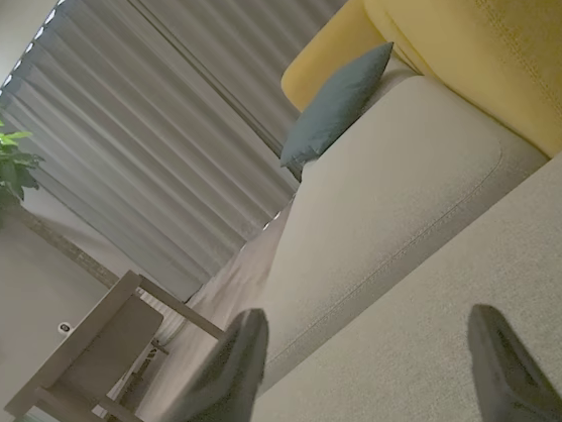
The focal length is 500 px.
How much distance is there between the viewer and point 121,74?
13.114 feet

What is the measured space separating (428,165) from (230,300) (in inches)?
97.72

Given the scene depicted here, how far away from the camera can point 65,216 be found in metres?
4.316

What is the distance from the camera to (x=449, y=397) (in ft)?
0.897

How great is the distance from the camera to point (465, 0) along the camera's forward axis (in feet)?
1.702

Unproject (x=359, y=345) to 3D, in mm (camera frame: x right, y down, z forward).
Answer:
(69, 119, 425)

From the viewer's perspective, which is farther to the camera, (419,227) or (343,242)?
(343,242)

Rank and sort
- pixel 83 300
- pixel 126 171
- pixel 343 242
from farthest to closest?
pixel 126 171
pixel 83 300
pixel 343 242

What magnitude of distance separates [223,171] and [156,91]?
0.729 m

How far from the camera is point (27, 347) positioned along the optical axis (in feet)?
10.329

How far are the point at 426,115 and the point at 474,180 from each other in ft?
1.320

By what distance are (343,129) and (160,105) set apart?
258.5 cm

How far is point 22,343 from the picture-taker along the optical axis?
315.3cm

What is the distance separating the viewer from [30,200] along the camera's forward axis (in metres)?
4.177

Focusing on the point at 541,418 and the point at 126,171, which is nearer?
the point at 541,418

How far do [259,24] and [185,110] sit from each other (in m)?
0.834

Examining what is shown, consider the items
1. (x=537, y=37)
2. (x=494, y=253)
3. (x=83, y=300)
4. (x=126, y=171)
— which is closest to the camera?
(x=494, y=253)

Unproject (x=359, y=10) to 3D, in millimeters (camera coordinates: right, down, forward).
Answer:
(424, -1049, 2749)

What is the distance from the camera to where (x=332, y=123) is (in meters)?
1.736

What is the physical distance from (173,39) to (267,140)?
0.937 metres

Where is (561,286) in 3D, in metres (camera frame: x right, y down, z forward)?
(0.164, 0.042, 0.268)

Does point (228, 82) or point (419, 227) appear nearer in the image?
point (419, 227)

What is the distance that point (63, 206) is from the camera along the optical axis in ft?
14.400
